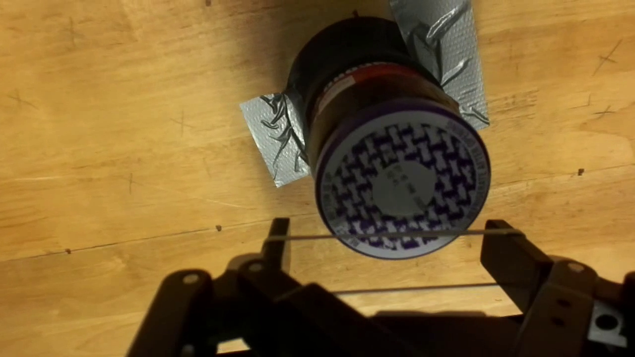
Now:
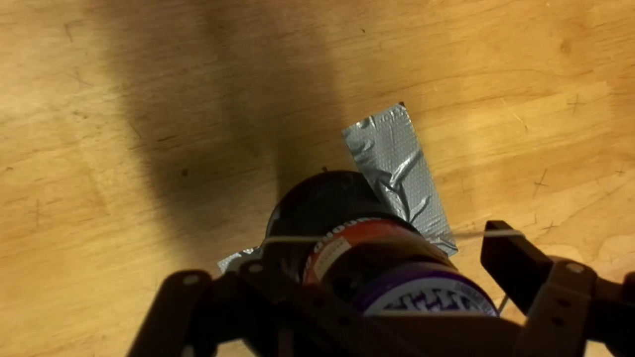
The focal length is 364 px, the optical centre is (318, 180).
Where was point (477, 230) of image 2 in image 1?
[517, 104]
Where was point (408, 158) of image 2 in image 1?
[452, 10]
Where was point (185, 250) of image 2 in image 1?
[209, 87]
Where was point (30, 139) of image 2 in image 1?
out of view
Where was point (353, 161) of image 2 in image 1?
[388, 7]
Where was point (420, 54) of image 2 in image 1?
out of view
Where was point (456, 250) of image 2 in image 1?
[488, 124]
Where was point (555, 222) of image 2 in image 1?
[612, 107]
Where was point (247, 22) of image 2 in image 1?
out of view
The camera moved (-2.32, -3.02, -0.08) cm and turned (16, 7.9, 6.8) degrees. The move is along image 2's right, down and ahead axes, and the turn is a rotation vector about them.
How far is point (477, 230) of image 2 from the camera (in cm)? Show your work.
In image 1: (517, 104)
Lens distortion: small
Without the rotation = (517, 104) rotated by (-16, -7.9, -6.8) degrees = (448, 190)
Parallax in y = 190 - 230 = -40 px
Pixels from centre = 190 - 180 = 10 px
Depth = (focal length × move down - pixels from centre × move ahead) / parallax = (364 × (-3.02) - 10 × (-0.08)) / (-40) = (-1099.28 - (-0.8)) / (-40) = -1098.48 / (-40) = 27.5 cm
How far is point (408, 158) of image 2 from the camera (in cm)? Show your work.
In image 1: (452, 10)
Lens distortion: small
Without the rotation = (452, 10) rotated by (-16, -7.9, -6.8) degrees = (376, 116)
Parallax in y = 116 - 158 = -42 px
Pixels from centre = 116 - 180 = -64 px
Depth = (focal length × move down - pixels from centre × move ahead) / parallax = (364 × (-3.02) - (-64) × (-0.08)) / (-42) = (-1099.28 - 5.12) / (-42) = -1104.4 / (-42) = 26.3 cm
